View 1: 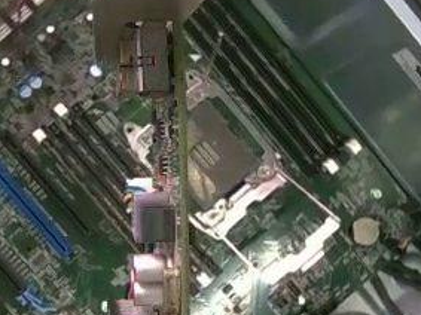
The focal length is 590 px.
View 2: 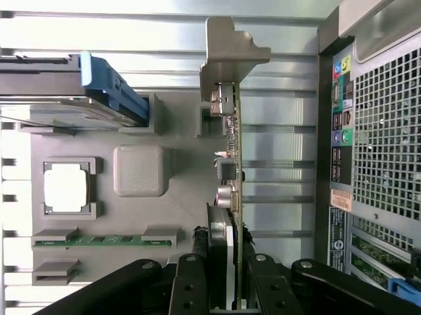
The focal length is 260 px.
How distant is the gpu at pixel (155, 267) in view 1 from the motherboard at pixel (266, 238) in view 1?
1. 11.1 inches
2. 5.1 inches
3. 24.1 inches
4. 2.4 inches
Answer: 1.
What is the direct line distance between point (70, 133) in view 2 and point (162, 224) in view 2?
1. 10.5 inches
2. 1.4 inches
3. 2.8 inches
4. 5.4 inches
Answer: 4.
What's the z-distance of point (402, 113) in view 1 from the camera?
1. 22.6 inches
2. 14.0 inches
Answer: 2.
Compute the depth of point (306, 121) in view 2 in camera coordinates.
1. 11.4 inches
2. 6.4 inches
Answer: 1.
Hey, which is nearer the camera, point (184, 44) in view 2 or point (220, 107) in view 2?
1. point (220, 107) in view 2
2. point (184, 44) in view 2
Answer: 1.
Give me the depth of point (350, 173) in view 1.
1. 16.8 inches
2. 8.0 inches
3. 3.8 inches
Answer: 1.
